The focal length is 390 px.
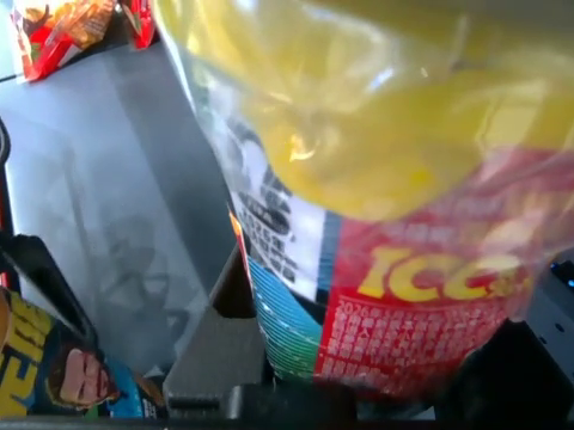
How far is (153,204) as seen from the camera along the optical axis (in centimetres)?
34.6

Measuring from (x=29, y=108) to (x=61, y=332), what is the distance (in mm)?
379

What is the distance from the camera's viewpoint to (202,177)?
36.1 centimetres

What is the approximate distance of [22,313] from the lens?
0.14 meters

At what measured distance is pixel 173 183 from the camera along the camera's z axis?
360 millimetres

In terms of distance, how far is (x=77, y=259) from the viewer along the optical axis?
12.55 inches

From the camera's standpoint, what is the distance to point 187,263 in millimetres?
307

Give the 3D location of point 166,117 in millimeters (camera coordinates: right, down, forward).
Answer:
(-125, -102, 416)

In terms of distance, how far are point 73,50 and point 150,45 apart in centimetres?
8.9

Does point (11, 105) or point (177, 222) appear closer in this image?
point (177, 222)

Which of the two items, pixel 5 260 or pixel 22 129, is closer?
pixel 5 260

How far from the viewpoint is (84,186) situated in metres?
0.36

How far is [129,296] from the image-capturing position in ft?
0.97

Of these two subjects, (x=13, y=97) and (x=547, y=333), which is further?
(x=13, y=97)

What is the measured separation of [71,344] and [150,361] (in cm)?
11.1

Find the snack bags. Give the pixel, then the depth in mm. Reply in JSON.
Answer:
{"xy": [68, 24], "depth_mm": 471}

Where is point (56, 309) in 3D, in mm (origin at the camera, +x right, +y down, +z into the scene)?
(-120, 50, 210)

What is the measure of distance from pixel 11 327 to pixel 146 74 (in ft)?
1.30
